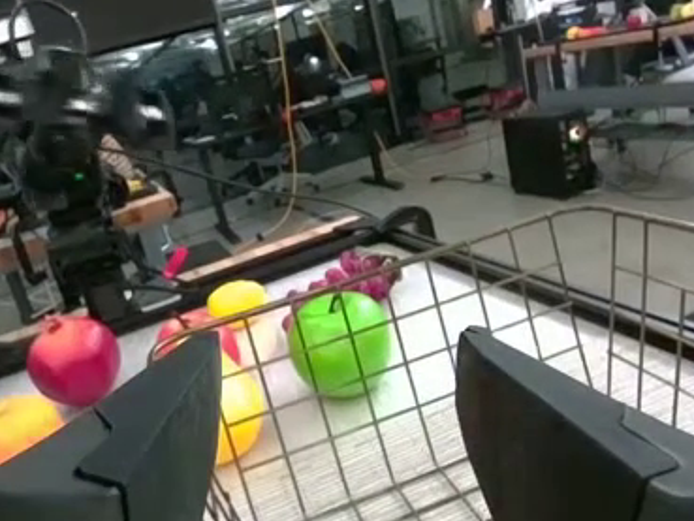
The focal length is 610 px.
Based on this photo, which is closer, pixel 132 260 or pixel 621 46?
pixel 132 260

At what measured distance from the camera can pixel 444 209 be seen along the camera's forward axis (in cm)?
385.9

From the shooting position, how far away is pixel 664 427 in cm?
7.3

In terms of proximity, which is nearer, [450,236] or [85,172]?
[85,172]

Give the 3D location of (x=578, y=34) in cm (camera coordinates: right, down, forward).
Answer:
(126.5, -124.4, 348.8)

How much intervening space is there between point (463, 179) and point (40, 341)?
4066mm

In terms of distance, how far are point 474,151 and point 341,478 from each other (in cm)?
476.8

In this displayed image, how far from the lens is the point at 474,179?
14.183ft

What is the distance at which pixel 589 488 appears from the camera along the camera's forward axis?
0.070 metres

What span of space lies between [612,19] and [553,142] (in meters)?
0.754

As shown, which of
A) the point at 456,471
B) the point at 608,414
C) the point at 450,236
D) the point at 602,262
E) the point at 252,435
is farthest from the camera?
the point at 450,236

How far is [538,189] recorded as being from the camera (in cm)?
367.5

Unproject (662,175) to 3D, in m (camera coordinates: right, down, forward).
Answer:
(1.703, -0.459, 3.473)

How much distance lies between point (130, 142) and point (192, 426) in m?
0.543

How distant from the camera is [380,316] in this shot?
1.537 ft

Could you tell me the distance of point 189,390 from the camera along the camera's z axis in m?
0.080

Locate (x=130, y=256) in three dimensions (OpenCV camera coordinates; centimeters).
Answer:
(-25.6, -0.5, 70.5)

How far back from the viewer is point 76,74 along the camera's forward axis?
530 millimetres

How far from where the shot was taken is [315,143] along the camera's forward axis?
4787 mm

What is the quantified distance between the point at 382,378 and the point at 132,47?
174.78 inches

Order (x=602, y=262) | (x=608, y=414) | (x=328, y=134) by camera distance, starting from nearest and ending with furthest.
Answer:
(x=608, y=414) → (x=602, y=262) → (x=328, y=134)

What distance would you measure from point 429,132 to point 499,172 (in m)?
1.125
